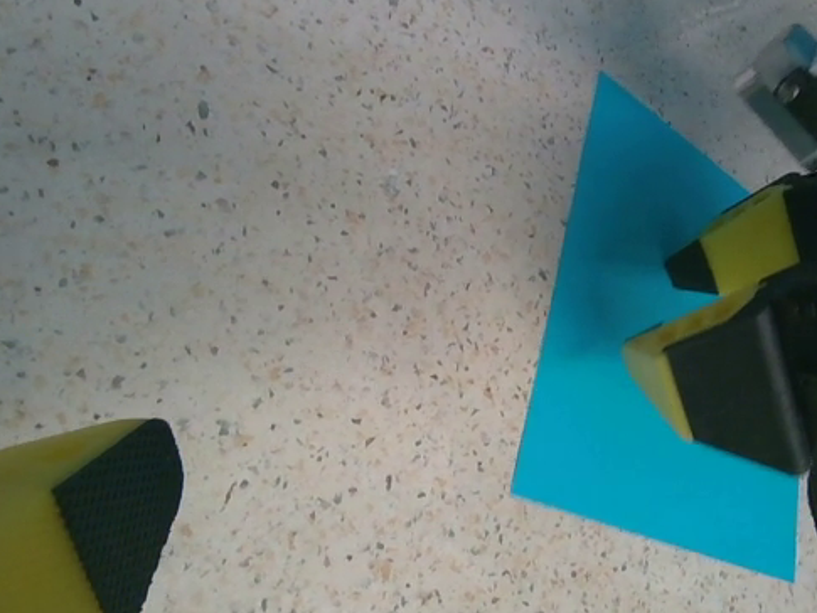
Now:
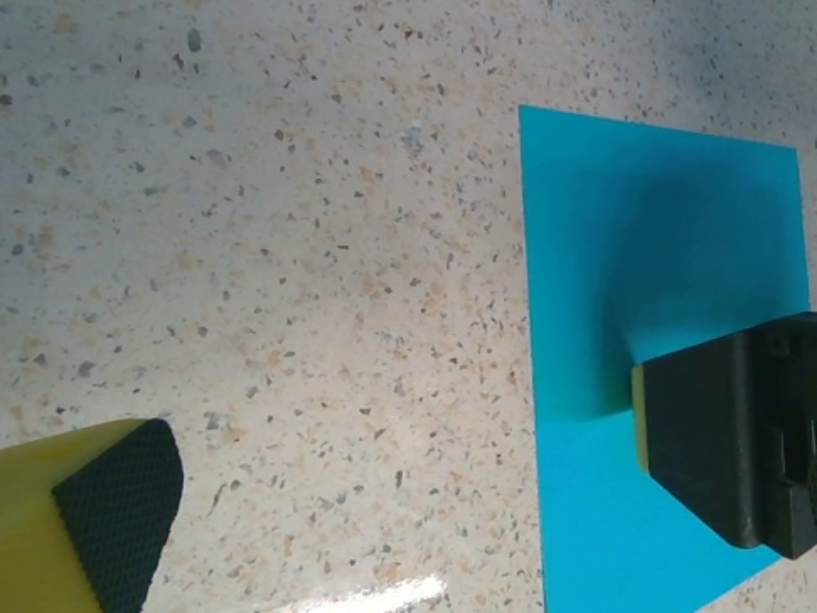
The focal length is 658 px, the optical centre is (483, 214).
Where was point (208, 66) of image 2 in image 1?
[214, 130]
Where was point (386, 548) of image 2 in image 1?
[379, 545]
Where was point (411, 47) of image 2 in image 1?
[386, 109]
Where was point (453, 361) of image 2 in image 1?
[434, 377]
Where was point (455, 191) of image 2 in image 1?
[429, 228]
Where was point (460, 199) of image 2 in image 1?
[434, 236]
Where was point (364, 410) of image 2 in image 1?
[355, 420]
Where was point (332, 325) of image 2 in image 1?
[325, 345]
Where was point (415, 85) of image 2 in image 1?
[390, 139]
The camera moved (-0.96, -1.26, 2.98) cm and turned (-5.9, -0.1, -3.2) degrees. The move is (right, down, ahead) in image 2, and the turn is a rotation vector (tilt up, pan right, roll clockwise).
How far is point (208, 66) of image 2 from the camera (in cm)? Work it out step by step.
In image 1: (214, 130)
Lens distortion: small
With the camera's turn undone = (214, 130) rotated by (5.9, 0.1, 3.2) degrees = (217, 45)
Disparity in y = 45 − 66 = -21 px
Pixels from centre = 45 − 214 = -169 px
Depth = (focal length × move down − pixels from centre × move ahead) ÷ disparity = (658 × (-1.26) − (-169) × 2.98) ÷ (-21) = (-829.08 − (-503.62)) ÷ (-21) = -325.46 ÷ (-21) = 15.5 cm
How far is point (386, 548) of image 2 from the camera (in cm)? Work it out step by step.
In image 1: (379, 545)
Lens distortion: small
With the camera's turn undone = (379, 545) rotated by (5.9, 0.1, 3.2) degrees = (369, 458)
Disparity in y = 458 − 548 = -90 px
Pixels from centre = 458 − 214 = 244 px
Depth = (focal length × move down − pixels from centre × move ahead) ÷ disparity = (658 × (-1.26) − 244 × 2.98) ÷ (-90) = (-829.08 − 727.12) ÷ (-90) = -1556.2 ÷ (-90) = 17.3 cm
